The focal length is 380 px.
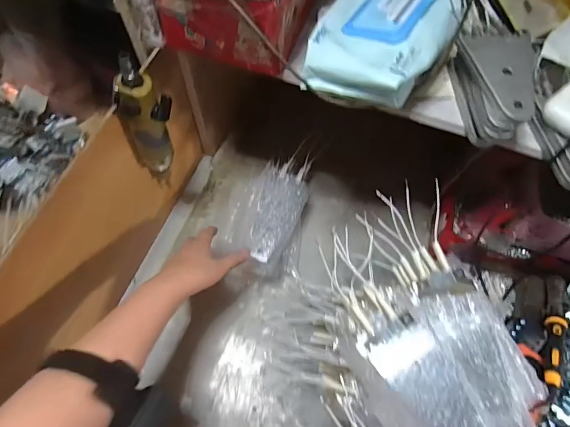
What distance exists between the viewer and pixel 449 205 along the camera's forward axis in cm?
57.3

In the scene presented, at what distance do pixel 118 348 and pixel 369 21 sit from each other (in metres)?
0.373

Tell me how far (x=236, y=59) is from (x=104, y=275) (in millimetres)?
351

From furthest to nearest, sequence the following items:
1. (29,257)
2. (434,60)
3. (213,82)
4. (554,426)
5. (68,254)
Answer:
(213,82) > (554,426) > (68,254) > (29,257) > (434,60)

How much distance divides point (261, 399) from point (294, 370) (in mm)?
60

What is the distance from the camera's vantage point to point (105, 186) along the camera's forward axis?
46.1 cm

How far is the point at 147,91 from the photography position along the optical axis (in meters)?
0.410

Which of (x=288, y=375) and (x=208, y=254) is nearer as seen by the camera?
(x=208, y=254)

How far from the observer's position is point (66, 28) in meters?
0.630

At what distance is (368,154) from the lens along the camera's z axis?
663mm

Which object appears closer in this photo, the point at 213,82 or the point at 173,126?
the point at 173,126

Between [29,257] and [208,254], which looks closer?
[29,257]

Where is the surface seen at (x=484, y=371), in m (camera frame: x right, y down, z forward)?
(0.192, 0.152, 0.352)

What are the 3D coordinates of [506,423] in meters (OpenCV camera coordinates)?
(0.206, 0.195, 0.339)

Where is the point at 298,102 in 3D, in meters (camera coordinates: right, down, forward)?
(0.026, -0.206, 0.711)

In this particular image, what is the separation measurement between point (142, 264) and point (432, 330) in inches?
17.74

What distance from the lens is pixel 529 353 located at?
50.0 centimetres

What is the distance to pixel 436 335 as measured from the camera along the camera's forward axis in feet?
1.224

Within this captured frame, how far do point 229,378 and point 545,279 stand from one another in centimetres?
50.3

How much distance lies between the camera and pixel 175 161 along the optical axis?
1.982ft

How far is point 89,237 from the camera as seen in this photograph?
463mm

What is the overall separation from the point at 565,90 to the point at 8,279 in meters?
0.542

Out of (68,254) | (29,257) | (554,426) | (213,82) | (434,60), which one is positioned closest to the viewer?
(434,60)
